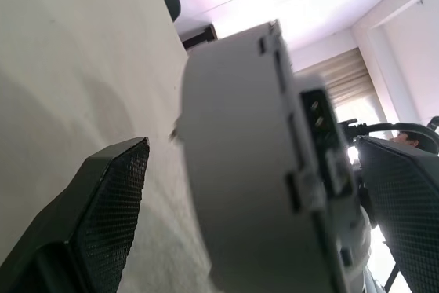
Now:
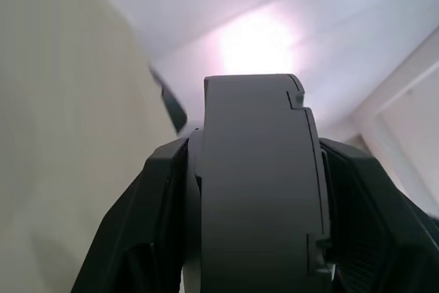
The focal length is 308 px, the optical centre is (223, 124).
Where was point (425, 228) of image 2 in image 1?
on the gripper
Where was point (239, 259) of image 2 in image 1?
moved
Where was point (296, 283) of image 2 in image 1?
on the gripper
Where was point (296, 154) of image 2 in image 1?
moved
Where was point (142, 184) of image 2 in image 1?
on the gripper
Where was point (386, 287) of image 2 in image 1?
on the gripper
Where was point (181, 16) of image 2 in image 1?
out of view
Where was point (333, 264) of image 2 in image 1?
on the gripper
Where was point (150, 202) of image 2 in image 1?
on the gripper
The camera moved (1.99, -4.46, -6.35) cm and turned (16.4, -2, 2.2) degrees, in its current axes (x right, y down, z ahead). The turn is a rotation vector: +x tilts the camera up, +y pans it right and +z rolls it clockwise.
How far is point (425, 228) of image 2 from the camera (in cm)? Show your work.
Same point in image 1: it moves with the camera, so can't triangulate
Depth ≈ 6.0 cm
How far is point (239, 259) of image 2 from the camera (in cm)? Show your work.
Same point in image 1: it moved, so can't triangulate
Depth ≈ 6.5 cm
